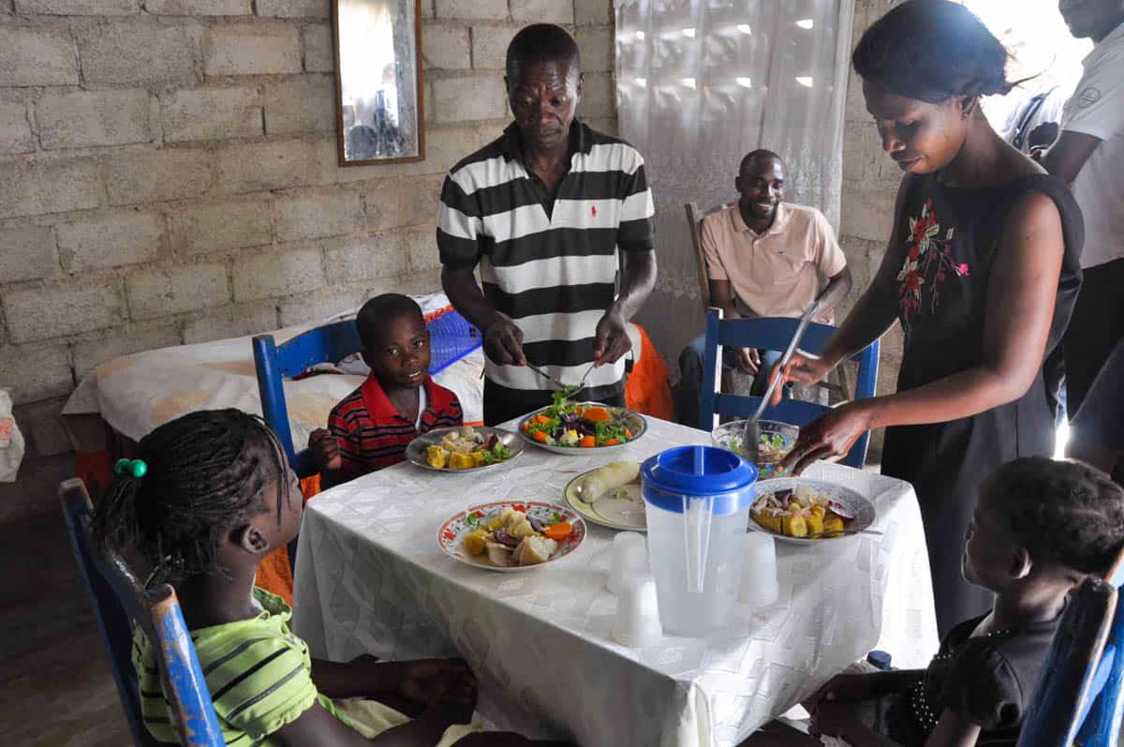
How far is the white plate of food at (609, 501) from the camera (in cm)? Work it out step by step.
Endpoints: (563, 495), (642, 495)
True span ≈ 14.0 cm
Span in pixels = 642 - 563 = 79 px
Focal length ≈ 920 px
Depth = focal length × true span / span in pixels = 920 × 14.0 / 79 = 163.0 cm
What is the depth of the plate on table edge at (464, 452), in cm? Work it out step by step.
Endpoints: (406, 449), (523, 449)
True span ≈ 23.9 cm
Span in pixels = 523 - 406 = 117 px
Depth = focal length × true span / span in pixels = 920 × 23.9 / 117 = 187.9 cm
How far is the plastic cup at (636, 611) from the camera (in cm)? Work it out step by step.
Endpoints: (638, 576), (638, 648)
True span ≈ 9.3 cm
Span in pixels = 648 - 576 = 72 px
Depth = focal length × true span / span in pixels = 920 × 9.3 / 72 = 118.8 cm
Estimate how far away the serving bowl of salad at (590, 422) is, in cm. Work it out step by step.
Endpoints: (528, 414), (632, 441)
True span ≈ 22.9 cm
Span in pixels = √((632 - 528)² + (441 - 414)²) = 107 px
Depth = focal length × true span / span in pixels = 920 × 22.9 / 107 = 196.9 cm
